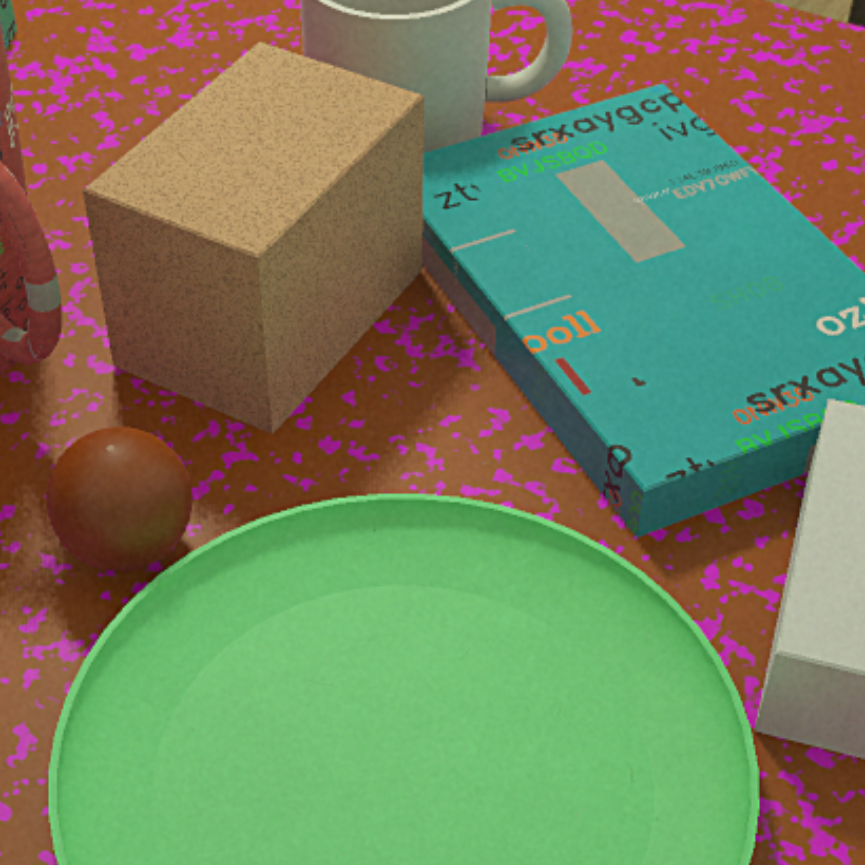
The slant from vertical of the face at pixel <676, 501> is 0 degrees.
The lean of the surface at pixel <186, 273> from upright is 0 degrees.
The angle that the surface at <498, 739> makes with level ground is 0 degrees.
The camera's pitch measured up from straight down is 45 degrees.
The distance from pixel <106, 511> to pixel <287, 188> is 0.116 metres.
